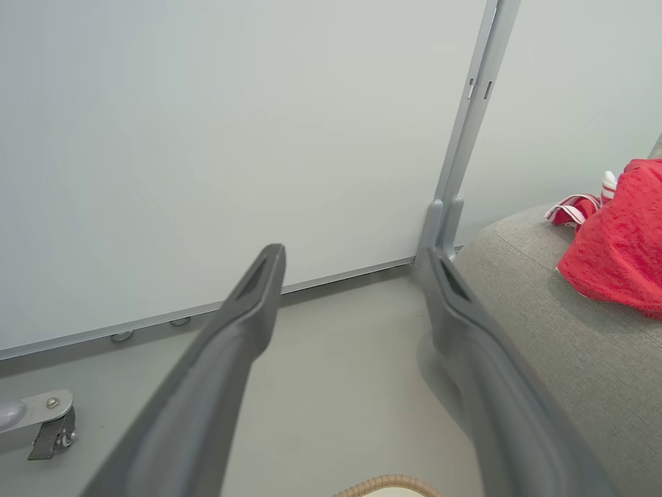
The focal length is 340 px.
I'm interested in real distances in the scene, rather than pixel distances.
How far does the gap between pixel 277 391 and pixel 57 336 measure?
0.371 meters

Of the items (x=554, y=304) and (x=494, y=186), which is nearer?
(x=554, y=304)

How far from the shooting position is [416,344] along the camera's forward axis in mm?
713

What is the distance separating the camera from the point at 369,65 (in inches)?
20.37

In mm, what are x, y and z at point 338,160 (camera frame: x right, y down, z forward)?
(16, -157, 594)

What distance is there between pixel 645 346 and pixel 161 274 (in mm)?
659

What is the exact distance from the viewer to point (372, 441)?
1.774 ft

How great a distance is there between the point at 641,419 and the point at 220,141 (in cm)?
60.0

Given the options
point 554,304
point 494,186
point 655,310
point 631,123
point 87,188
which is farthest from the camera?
point 631,123

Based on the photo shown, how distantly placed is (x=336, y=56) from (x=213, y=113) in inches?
7.79

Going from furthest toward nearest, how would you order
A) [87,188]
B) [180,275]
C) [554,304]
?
[180,275] > [87,188] > [554,304]

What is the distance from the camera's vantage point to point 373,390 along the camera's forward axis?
2.016ft

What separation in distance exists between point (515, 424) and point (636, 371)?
0.392 metres

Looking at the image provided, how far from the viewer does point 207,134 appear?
474 millimetres

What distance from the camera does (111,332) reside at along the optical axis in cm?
59.7

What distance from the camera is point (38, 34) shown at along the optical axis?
338 mm

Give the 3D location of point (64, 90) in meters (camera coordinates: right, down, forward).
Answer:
(-0.303, -0.179, 0.377)

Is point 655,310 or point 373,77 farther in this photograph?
point 373,77

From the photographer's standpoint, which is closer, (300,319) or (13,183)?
(13,183)

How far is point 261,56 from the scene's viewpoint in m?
0.445

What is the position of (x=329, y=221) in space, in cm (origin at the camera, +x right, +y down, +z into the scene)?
(0.1, -5.3, 66.7)

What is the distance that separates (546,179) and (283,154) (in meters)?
0.789

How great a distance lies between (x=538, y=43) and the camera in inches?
25.03
